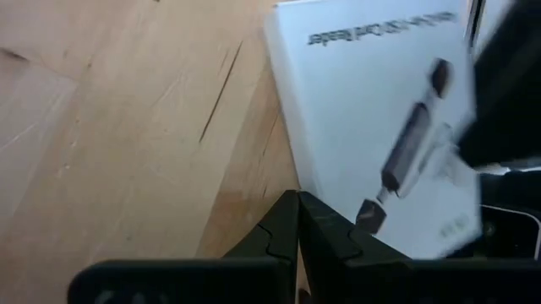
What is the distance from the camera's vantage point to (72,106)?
62mm

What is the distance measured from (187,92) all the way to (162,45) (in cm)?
1.4

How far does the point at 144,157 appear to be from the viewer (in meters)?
0.072

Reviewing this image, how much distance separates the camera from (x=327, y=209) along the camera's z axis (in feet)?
0.279

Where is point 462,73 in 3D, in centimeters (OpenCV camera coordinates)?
(8.2, -3.5, 11.8)

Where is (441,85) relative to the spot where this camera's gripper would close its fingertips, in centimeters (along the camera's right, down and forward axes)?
(6.2, -4.8, 0.6)

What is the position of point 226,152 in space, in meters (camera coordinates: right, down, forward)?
(-0.014, -0.001, 0.082)

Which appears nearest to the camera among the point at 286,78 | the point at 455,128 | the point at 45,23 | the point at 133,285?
the point at 133,285

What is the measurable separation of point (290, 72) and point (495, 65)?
80 mm

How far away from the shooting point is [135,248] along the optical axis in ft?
0.235

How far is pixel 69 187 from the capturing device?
0.206 ft

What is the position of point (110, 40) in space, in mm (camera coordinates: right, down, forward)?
(-39, -28, 66)

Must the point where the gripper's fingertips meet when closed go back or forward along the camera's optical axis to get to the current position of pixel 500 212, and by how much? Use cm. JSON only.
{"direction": "forward", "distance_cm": 2.5}

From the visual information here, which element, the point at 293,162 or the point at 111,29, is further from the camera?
the point at 293,162

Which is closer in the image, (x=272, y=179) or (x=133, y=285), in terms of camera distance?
(x=133, y=285)

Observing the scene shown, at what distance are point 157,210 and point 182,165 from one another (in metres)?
0.014

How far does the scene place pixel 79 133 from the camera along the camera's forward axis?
6.3 cm

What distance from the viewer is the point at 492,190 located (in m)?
0.141

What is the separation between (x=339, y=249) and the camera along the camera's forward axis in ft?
0.203

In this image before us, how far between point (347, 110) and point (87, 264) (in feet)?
0.294

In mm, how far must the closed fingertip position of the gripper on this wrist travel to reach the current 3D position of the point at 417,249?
57

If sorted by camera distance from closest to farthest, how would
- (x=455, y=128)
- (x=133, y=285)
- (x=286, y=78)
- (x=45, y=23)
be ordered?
(x=133, y=285) < (x=45, y=23) < (x=286, y=78) < (x=455, y=128)

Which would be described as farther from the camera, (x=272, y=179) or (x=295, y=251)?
(x=272, y=179)

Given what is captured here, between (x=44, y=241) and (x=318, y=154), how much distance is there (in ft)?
0.254

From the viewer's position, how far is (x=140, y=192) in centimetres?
7.2

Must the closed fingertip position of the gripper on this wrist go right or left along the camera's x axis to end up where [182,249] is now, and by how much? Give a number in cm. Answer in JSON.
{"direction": "left", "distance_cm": 3.6}

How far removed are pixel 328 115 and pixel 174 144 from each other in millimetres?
51
